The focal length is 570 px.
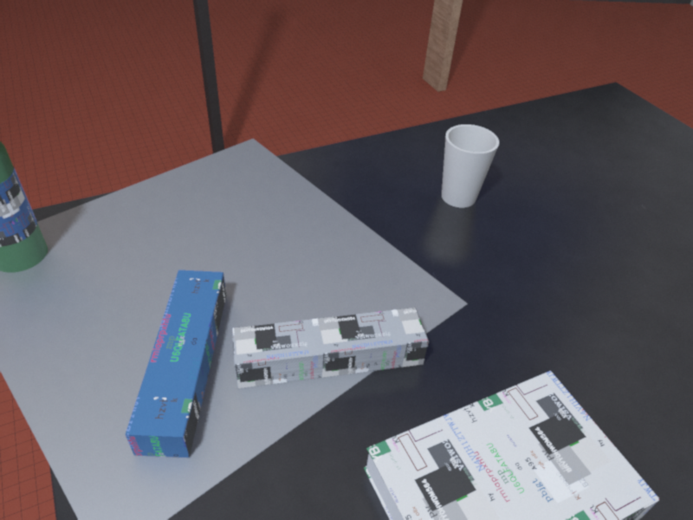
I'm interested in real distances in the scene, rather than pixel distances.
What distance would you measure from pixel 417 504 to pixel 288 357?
17.3 cm

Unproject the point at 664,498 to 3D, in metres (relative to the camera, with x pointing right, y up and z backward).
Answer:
(0.277, -0.208, -0.499)

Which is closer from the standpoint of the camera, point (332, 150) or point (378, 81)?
point (332, 150)

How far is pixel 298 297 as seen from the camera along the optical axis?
25.37 inches

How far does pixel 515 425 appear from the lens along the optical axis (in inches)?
19.81

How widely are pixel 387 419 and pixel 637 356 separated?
11.19 inches

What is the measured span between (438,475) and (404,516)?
4.5 cm

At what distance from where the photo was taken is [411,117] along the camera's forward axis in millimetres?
2473

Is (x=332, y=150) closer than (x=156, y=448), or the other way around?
(x=156, y=448)

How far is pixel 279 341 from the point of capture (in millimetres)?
551

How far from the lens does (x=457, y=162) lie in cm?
72.6

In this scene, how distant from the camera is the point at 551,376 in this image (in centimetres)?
54.2

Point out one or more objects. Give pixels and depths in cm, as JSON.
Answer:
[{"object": "box", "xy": [178, 367], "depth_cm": 52.4}, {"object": "cup", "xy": [466, 164], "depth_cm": 72.2}]

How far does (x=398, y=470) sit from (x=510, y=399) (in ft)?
0.422

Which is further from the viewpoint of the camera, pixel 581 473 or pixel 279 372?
pixel 279 372

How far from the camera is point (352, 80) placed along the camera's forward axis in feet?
8.832

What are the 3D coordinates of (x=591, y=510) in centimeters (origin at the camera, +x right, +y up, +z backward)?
(19.3, -19.7, -45.2)

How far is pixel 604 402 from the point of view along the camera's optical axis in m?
0.567
